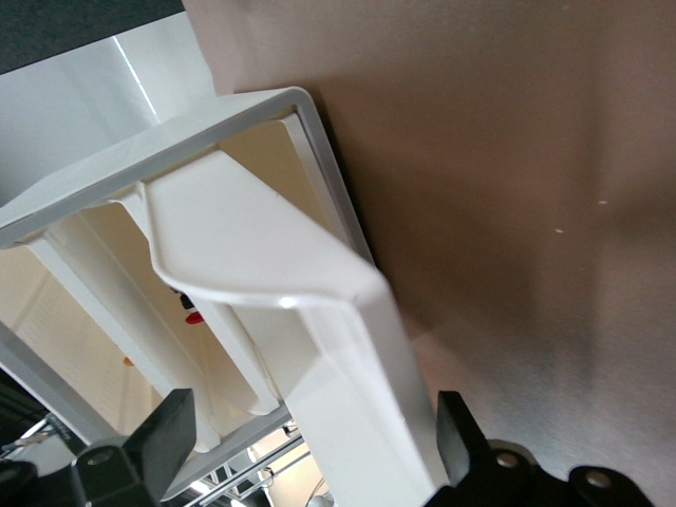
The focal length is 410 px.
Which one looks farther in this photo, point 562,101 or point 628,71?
point 562,101

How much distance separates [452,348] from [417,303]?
4.6 cm

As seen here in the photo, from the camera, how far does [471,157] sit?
0.621 feet

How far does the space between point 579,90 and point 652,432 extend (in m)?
0.144

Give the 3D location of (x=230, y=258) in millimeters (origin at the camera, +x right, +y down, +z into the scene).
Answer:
(-42, 0, 155)

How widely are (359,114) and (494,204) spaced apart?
12.3 centimetres

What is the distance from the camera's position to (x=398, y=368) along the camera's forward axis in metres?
0.132

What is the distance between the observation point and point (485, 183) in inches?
7.45

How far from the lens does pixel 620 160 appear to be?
125mm

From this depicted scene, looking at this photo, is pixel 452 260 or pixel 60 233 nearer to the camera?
pixel 452 260

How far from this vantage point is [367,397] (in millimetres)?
365

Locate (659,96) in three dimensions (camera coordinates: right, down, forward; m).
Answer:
(0.084, -0.043, 0.107)

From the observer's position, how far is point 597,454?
21.5 centimetres

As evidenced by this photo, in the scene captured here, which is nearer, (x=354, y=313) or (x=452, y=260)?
(x=354, y=313)

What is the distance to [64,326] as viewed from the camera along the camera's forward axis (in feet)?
1.221

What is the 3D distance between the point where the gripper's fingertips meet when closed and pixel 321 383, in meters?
0.261

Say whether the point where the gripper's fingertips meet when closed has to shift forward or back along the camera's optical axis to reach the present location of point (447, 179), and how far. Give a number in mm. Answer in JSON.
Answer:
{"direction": "forward", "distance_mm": 51}

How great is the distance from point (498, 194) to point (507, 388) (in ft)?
0.490

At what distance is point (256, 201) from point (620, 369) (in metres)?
0.175

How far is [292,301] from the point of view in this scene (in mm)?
123

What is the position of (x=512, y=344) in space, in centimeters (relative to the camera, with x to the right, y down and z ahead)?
(10.0, 5.1, 23.9)

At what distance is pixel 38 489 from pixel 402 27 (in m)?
0.211

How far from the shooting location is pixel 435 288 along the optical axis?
0.986 ft

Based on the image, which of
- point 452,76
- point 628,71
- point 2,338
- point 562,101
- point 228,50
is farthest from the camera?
point 228,50

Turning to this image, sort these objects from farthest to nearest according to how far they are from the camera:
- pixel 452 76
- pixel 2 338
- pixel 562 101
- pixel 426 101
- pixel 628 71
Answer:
pixel 2 338, pixel 426 101, pixel 452 76, pixel 562 101, pixel 628 71

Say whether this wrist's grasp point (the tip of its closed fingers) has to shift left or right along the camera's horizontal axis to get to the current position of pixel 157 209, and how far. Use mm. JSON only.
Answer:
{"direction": "left", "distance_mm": 94}

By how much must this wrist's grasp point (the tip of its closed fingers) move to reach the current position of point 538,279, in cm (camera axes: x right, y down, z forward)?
(10.1, -5.2, 2.4)
